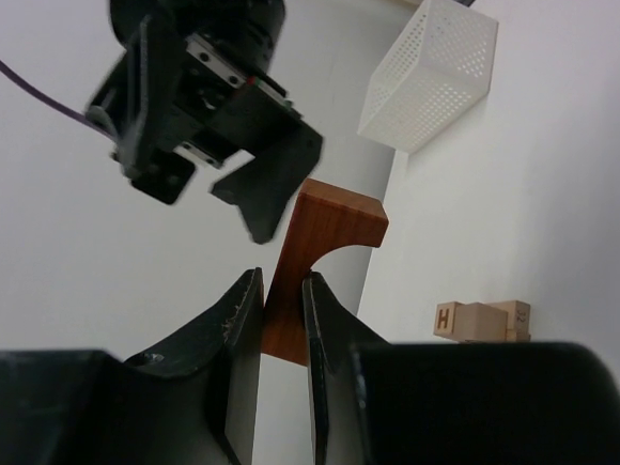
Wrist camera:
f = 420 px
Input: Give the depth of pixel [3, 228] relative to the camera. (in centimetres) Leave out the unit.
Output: 67.5
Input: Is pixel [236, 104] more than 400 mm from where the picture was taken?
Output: No.
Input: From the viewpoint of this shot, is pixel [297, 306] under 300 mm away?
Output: Yes.
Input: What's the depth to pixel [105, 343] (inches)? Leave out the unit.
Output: 26.7
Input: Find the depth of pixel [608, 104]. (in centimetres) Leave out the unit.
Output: 33.2
